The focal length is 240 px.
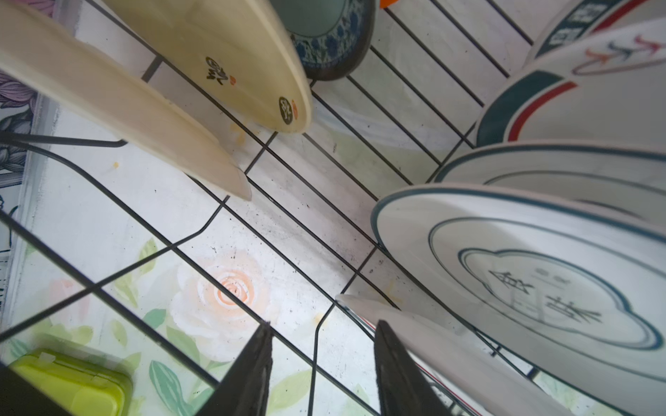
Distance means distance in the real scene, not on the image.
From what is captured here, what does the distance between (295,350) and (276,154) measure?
0.545 ft

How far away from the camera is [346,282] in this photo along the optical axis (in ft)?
0.717

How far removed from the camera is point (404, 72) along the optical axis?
0.664 feet

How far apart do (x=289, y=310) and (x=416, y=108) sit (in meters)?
0.201

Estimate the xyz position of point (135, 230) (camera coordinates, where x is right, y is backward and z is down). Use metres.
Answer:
(-0.172, -0.202, 0.018)

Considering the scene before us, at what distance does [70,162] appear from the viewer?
19.2 cm

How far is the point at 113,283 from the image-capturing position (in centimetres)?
20.6

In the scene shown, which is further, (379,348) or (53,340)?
(53,340)

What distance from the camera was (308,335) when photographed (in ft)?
0.726

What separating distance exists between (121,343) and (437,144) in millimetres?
328

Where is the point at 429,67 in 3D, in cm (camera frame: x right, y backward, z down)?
(8.1, -20.3, -11.2)

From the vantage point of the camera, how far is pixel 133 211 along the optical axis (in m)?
0.200

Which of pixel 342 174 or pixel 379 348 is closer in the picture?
pixel 379 348

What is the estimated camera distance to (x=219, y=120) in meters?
0.197

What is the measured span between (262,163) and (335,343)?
16.6cm

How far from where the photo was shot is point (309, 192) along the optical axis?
20.8 cm

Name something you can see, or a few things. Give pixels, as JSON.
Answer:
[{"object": "smaller cream plates", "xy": [220, 66]}, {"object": "white round plate", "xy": [456, 352]}]

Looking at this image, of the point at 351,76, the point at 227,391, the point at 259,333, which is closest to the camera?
the point at 227,391
